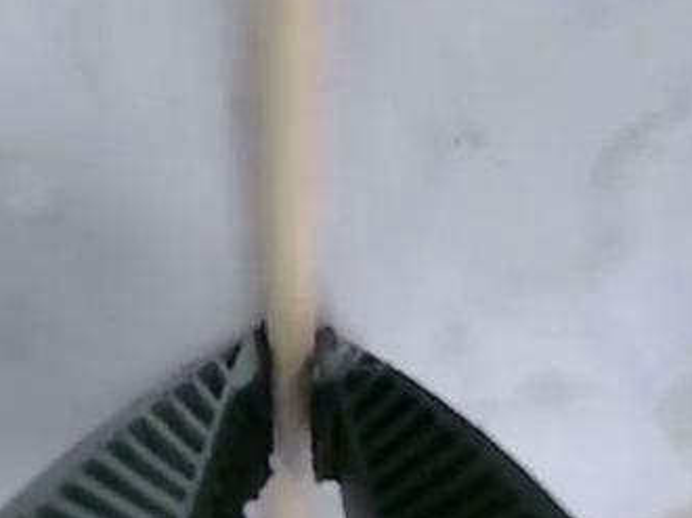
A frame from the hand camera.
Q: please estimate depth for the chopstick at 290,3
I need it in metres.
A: 0.11 m, roughly.
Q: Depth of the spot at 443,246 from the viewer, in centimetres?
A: It's about 12 cm away.
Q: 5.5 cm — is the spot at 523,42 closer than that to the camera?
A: No
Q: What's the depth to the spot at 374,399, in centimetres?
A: Approximately 12 cm.
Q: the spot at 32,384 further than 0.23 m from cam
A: No
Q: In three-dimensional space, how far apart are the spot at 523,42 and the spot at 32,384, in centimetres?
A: roughly 8 cm
